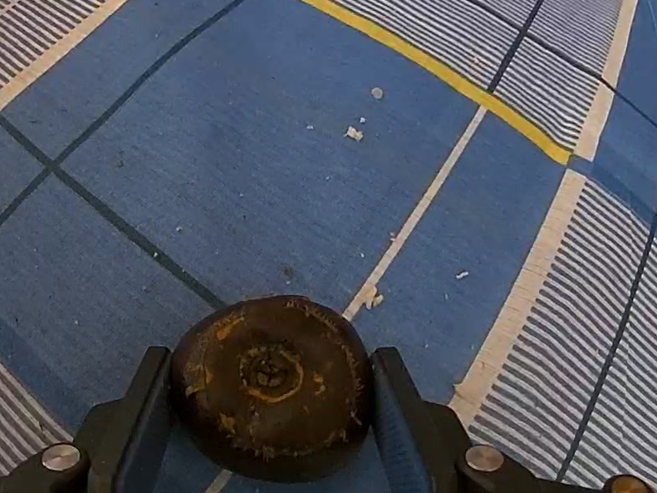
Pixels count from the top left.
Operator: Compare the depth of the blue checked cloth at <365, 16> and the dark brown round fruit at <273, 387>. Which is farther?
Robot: The blue checked cloth.
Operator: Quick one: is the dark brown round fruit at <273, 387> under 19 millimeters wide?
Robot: Nope.
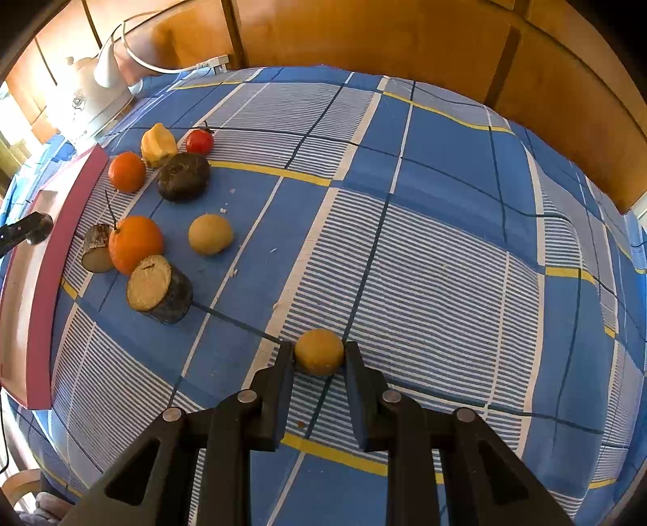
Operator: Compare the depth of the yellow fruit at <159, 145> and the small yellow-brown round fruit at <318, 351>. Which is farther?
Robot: The yellow fruit.
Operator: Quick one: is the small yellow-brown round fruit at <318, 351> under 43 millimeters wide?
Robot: Yep.
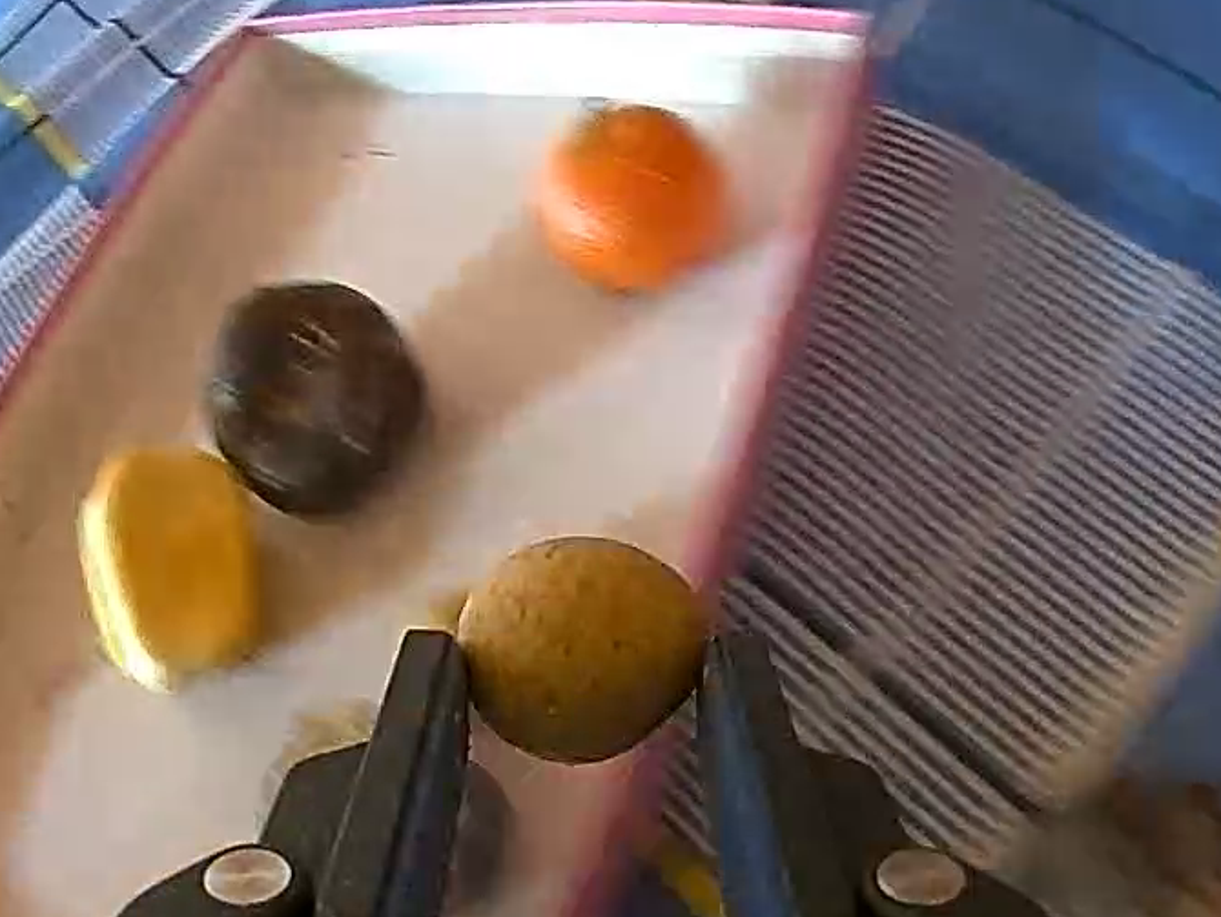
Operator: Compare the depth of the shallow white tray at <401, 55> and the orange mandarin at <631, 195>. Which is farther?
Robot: The shallow white tray.
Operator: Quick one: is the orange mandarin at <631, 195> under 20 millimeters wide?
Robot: Nope.
